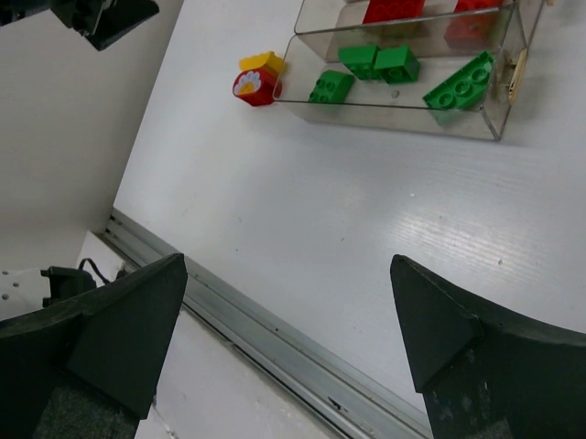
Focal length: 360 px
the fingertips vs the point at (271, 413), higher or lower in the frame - higher
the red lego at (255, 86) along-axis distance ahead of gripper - 0.345 m
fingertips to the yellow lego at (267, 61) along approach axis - 0.369 m
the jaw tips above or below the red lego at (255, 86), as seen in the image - below
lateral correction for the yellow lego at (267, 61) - 0.040 m to the left
